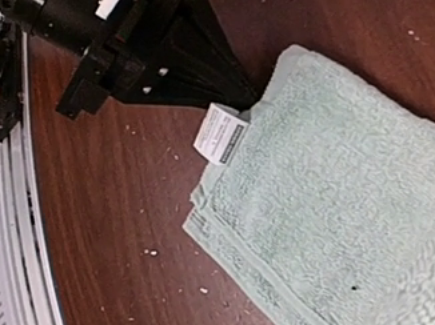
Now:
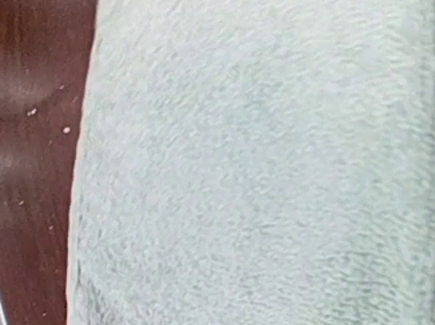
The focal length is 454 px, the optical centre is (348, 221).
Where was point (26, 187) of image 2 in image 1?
[139, 308]
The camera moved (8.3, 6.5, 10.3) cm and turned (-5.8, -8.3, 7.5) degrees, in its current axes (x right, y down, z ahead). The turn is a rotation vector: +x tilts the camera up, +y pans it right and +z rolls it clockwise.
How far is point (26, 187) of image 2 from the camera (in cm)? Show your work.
Match in image 1: (139, 308)
Lens distortion: too large to triangulate
Depth: about 20.4 cm
